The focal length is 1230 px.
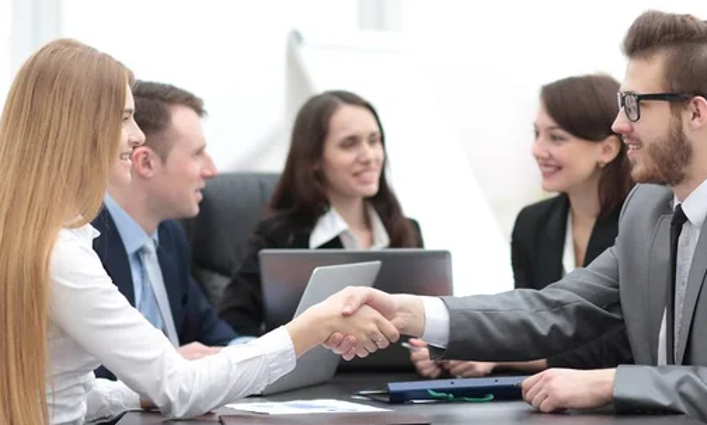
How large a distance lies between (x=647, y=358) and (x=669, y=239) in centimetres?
24

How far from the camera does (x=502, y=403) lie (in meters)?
2.20

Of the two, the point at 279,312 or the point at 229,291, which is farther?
the point at 229,291

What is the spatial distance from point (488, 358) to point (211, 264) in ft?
5.82

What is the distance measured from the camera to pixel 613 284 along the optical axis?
102 inches

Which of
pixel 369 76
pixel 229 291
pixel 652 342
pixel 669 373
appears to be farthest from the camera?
pixel 369 76

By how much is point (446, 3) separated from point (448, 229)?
1276 millimetres

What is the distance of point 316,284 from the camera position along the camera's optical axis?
236 centimetres

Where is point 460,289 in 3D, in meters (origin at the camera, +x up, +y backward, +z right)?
(-0.29, -4.69, 0.41)

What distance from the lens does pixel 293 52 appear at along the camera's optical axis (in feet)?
16.9

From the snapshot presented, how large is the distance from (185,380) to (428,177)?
3.25 m

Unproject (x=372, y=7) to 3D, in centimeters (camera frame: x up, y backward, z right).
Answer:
(98, -593, 9)

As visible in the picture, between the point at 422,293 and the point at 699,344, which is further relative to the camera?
the point at 422,293

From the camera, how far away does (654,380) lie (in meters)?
2.01

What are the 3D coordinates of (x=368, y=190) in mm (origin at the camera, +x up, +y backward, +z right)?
(70, -3850, 46)

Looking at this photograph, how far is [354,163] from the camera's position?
3864 millimetres

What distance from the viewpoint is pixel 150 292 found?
3.30 m

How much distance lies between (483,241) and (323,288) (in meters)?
2.65

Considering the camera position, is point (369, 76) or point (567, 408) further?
point (369, 76)

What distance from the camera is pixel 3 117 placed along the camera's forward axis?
7.00 feet

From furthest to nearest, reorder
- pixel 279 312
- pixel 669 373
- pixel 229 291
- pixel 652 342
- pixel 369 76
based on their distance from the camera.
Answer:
pixel 369 76
pixel 229 291
pixel 279 312
pixel 652 342
pixel 669 373

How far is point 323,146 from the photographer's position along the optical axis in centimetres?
397

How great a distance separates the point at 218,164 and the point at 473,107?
1.20 metres
